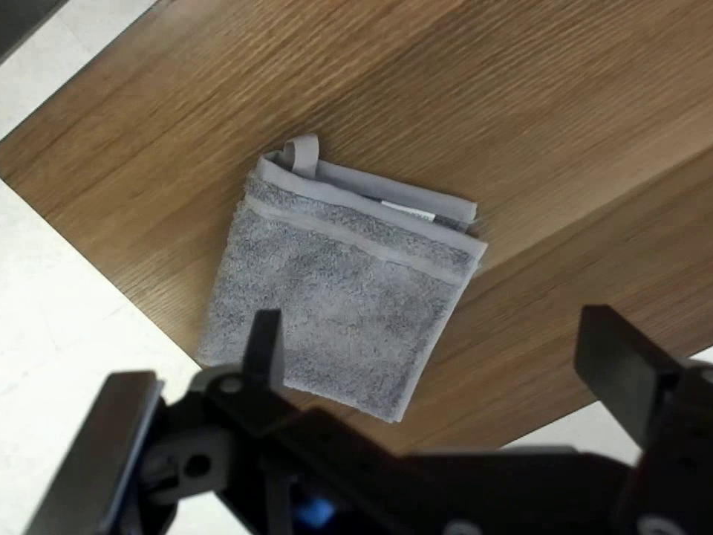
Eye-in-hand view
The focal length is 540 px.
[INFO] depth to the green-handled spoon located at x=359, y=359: green-handled spoon not visible
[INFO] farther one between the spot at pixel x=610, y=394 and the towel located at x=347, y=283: the towel located at x=347, y=283
